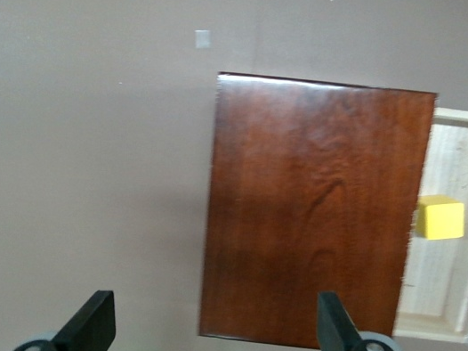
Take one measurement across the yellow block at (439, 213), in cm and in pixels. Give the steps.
Physical span ~ 6.1 cm
Edge pixels: (439, 195), (439, 239)
Span in the image = 239 - 195 = 44 px
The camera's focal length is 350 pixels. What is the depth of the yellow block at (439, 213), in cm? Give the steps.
Depth = focal length * physical span / span in the image = 350 * 6.1 / 44 = 48.5 cm
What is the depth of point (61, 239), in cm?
66.9
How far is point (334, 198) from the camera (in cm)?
42.0
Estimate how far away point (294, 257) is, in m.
0.434
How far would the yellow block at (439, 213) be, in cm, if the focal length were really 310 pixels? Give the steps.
Depth = focal length * physical span / span in the image = 310 * 6.1 / 44 = 43.0 cm
